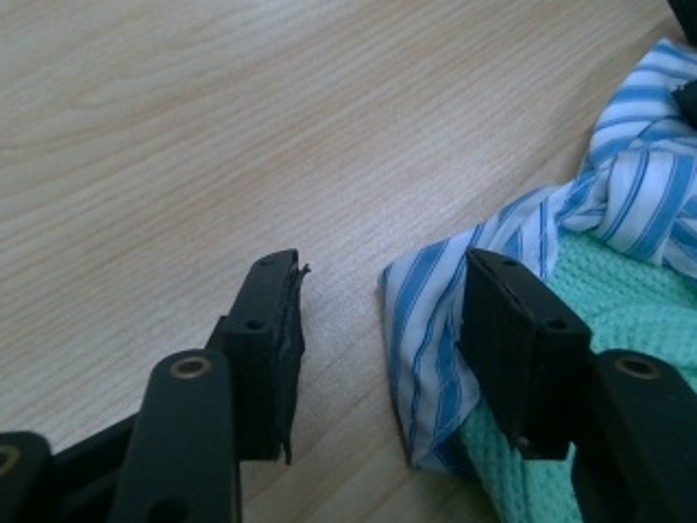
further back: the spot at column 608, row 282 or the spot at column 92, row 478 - the spot at column 608, row 282
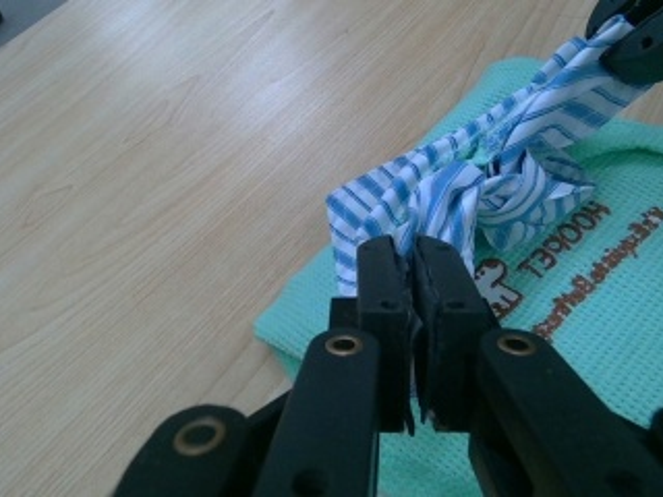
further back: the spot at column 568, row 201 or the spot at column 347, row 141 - the spot at column 347, row 141
